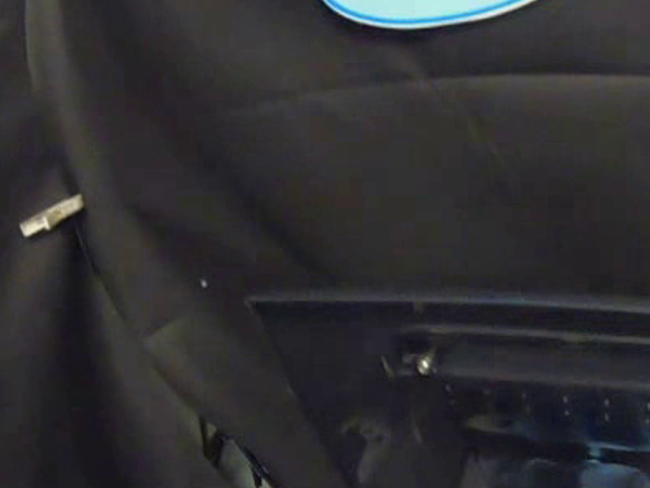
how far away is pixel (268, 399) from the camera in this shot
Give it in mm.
993

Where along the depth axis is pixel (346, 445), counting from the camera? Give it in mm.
343

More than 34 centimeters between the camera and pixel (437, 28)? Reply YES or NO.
YES

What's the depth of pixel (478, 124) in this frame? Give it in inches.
20.1

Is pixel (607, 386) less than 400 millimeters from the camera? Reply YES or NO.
YES

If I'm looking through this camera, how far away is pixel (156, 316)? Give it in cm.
96.6

